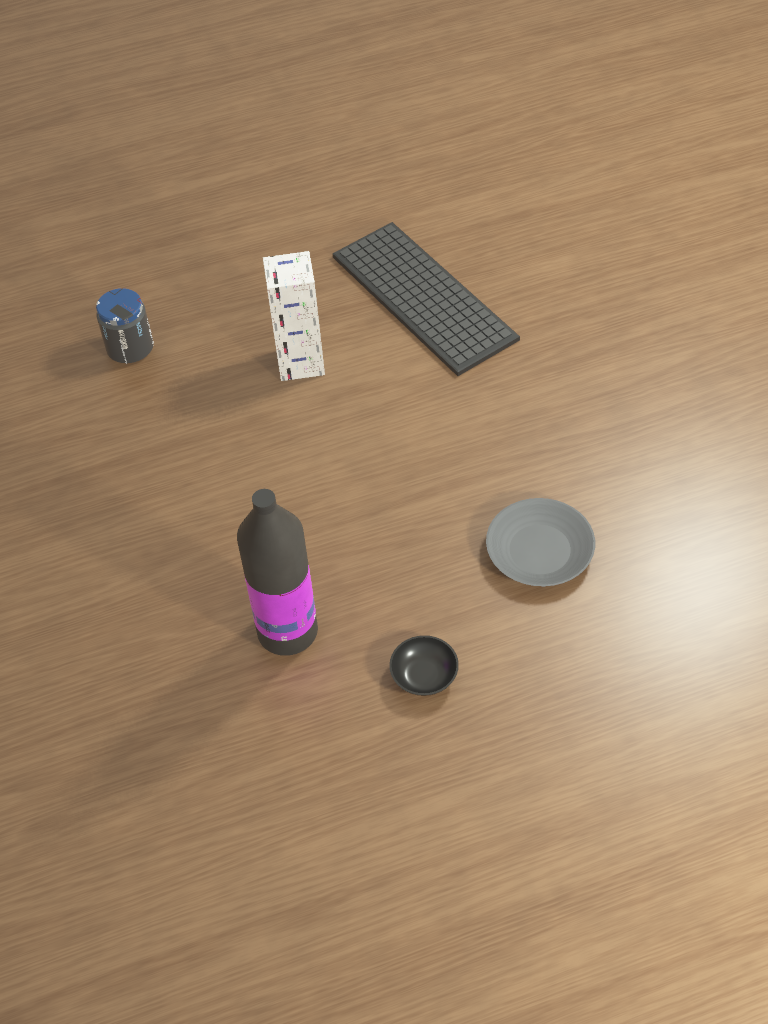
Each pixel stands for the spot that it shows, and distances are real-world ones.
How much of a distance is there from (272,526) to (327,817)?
0.393 metres

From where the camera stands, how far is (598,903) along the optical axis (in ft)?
5.975

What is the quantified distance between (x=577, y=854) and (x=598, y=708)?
0.711ft

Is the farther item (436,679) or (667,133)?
(667,133)

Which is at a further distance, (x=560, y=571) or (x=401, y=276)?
(x=401, y=276)

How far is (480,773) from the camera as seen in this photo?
1.936 m

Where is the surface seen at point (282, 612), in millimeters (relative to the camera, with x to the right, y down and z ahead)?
(-138, 137, 1971)

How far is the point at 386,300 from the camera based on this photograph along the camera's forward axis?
2458 mm

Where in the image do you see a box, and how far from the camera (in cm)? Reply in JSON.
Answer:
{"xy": [294, 315], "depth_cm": 226.2}

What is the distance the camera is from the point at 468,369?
2.369m

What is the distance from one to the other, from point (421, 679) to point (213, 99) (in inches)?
54.02

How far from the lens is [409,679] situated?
202.3cm

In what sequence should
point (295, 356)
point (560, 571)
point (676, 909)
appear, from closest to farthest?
point (676, 909), point (560, 571), point (295, 356)

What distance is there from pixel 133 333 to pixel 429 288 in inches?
19.92

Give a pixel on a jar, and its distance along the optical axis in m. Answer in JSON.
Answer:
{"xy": [124, 325], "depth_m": 2.345}

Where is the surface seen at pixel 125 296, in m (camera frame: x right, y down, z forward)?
(-0.421, -0.351, 2.362)

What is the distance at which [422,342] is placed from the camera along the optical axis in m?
2.411

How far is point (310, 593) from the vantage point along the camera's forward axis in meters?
1.993

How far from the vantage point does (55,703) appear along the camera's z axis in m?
2.030
